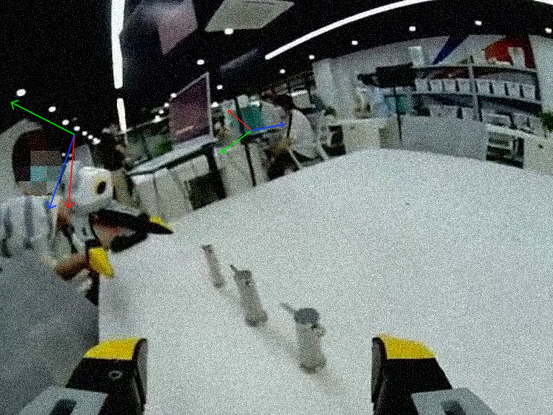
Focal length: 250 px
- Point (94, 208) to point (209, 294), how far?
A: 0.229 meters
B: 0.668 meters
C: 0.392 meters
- A
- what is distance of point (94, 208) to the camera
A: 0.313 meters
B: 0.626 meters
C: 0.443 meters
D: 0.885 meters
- A
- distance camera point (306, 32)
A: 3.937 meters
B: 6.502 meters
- A
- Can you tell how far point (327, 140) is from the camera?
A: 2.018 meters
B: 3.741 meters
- B
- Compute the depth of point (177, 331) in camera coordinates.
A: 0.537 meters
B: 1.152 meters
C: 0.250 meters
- C
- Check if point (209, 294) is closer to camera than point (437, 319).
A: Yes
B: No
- B
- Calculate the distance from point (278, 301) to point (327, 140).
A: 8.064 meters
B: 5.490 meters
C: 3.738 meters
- C
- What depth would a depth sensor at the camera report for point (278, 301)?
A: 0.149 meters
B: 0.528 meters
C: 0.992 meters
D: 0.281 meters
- D
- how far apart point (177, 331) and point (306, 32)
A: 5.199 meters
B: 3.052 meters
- A
